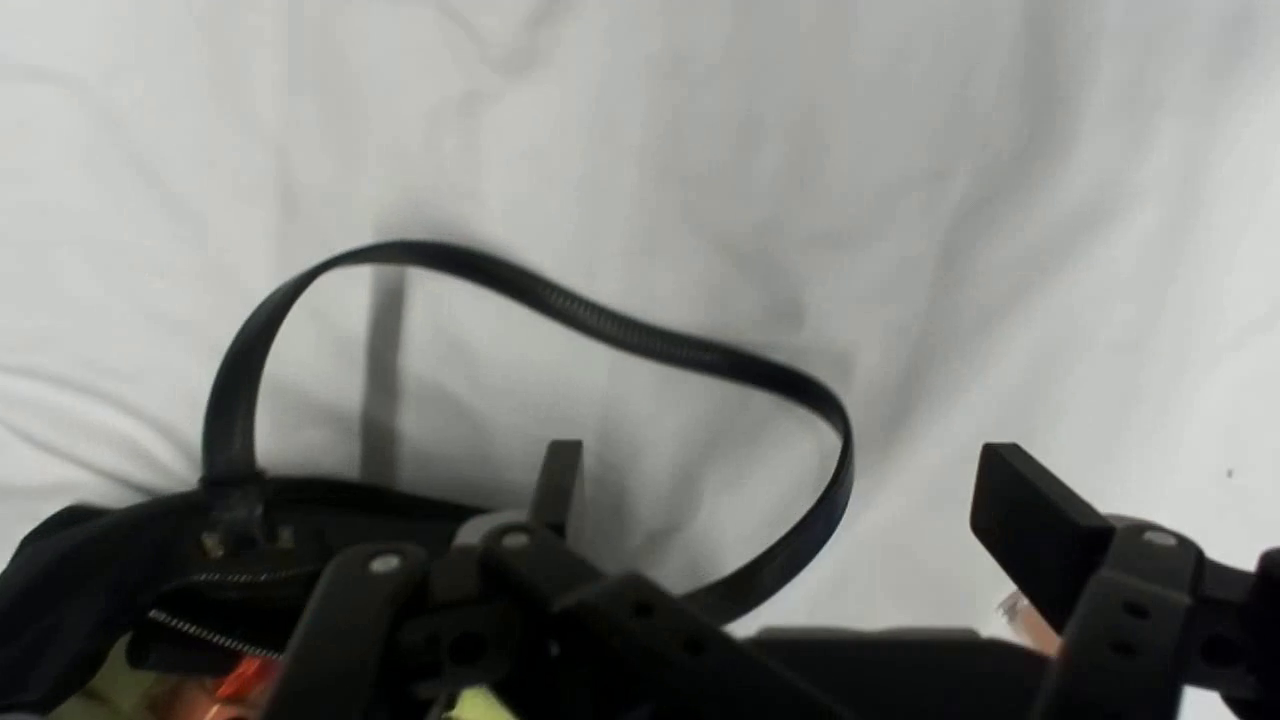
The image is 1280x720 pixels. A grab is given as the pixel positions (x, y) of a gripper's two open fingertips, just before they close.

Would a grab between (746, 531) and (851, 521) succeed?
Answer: No

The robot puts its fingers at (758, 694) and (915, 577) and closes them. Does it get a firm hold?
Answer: No

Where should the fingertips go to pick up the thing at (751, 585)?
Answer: [[784, 479], [812, 572]]

